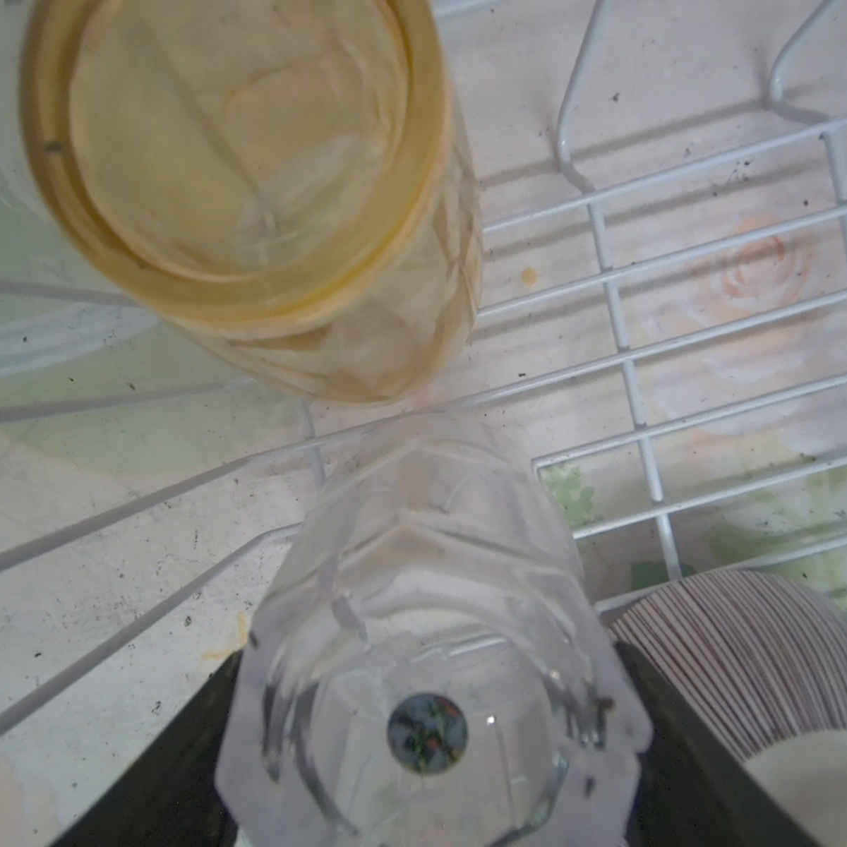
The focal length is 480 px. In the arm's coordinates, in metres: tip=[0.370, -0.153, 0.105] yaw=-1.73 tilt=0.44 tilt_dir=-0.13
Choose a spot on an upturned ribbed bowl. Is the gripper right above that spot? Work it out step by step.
Upturned ribbed bowl: at (763, 659)
Going straight down, the gripper lands at: (429, 683)
Offset right in the picture ≈ 0.090 m
Offset up in the picture ≈ -0.015 m (measured parallel to the ground, though from here the point appears above the landing spot)
Picture right, in the arm's axes = (cos(yaw), sin(yaw)) = (cos(-1.73), sin(-1.73)) = (-0.159, -0.987)
Picture up, in the arm's axes = (-sin(yaw), cos(yaw)) = (0.987, -0.159)
Move = offset right × picture right + offset up × picture up = 0.090 × (-0.159, -0.987) + (-0.015) × (0.987, -0.159) = (-0.029, -0.086) m
New position = tip + move = (0.370, -0.153) + (-0.029, -0.086) = (0.341, -0.239) m
Distance to move = √((-0.029)² + (-0.086)²) = 0.091 m
Lined up (within 0.02 m)? 0.091 ≥ 0.02, so no
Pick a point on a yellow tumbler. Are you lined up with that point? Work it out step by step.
Yellow tumbler: at (249, 183)
Going straight down, the gripper lands at: (429, 683)
Offset right in the picture ≈ -0.025 m
Offset up in the picture ≈ 0.082 m
Picture right, in the arm's axes = (cos(yaw), sin(yaw)) = (cos(-1.73), sin(-1.73)) = (-0.159, -0.987)
Picture up, in the arm's axes = (-sin(yaw), cos(yaw)) = (0.987, -0.159)
Move = offset right × picture right + offset up × picture up = -0.025 × (-0.159, -0.987) + 0.082 × (0.987, -0.159) = (0.085, 0.012) m
New position = tip + move = (0.370, -0.153) + (0.085, 0.012) = (0.455, -0.141) m
Distance to move = √(0.085² + 0.012²) = 0.086 m
Lined up (within 0.02 m)? 0.086 ≥ 0.02, so no
